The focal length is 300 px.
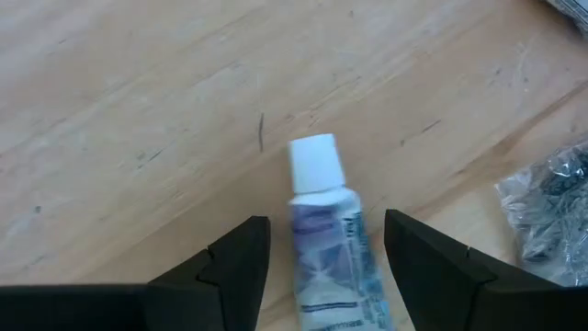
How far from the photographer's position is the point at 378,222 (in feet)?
0.349

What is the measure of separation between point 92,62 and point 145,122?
24mm

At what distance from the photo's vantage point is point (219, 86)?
3.79 inches

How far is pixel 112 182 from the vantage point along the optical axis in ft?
0.316

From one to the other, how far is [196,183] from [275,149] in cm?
2.9

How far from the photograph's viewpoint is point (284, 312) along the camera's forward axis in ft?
0.349

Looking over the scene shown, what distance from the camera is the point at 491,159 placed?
0.108 meters

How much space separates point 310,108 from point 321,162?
19mm

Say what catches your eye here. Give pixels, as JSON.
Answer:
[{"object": "small white tube", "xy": [327, 248]}]

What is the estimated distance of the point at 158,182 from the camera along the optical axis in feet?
0.320

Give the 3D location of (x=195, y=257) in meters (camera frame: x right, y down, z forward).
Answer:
(-0.024, 0.021, 0.070)

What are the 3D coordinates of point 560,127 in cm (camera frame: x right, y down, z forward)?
(9.9, -1.5, 11.0)

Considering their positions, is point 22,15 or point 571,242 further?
point 571,242

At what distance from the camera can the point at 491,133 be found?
0.352ft

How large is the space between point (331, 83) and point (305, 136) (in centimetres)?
2.0

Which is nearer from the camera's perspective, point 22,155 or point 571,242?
point 22,155

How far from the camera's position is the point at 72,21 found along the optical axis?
0.296 feet
